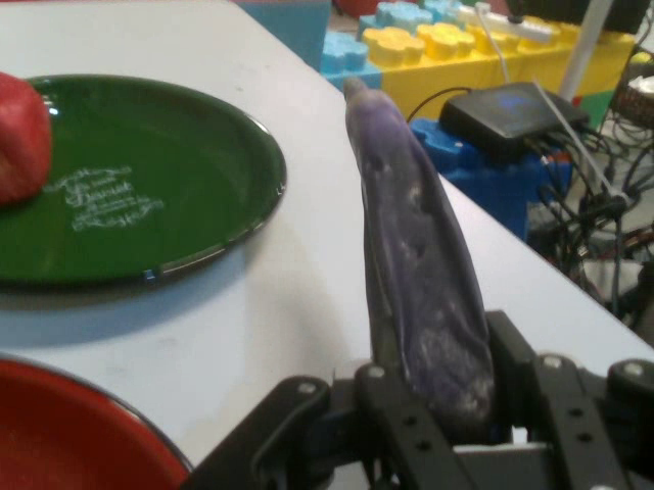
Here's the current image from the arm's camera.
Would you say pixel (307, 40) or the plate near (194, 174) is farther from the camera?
pixel (307, 40)
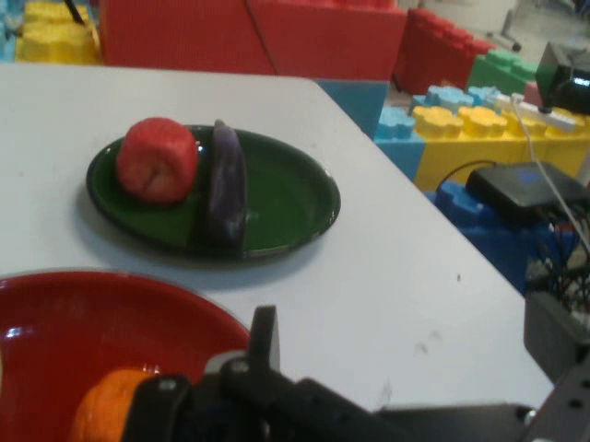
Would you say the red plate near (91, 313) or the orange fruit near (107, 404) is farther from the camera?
the red plate
